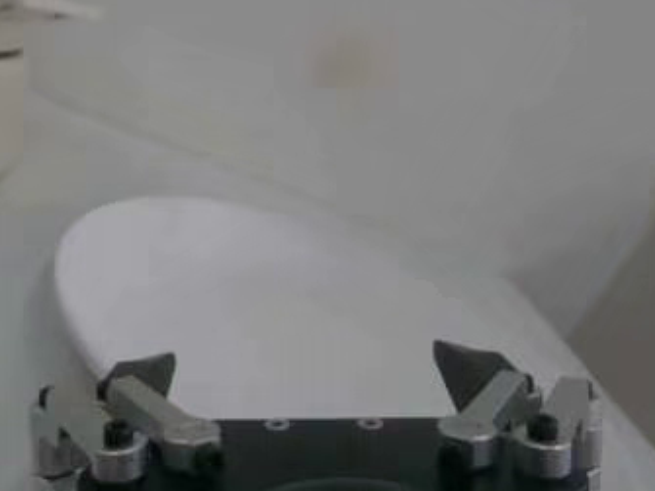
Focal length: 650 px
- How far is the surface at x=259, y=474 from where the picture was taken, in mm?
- 146 millimeters
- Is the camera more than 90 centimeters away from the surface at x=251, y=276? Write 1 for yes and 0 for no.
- 0
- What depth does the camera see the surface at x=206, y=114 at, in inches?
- 25.8 inches
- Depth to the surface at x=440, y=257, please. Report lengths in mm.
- 688 millimeters
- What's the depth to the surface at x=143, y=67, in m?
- 0.637 meters
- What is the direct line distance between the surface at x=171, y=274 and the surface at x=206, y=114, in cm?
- 32.5 centimeters
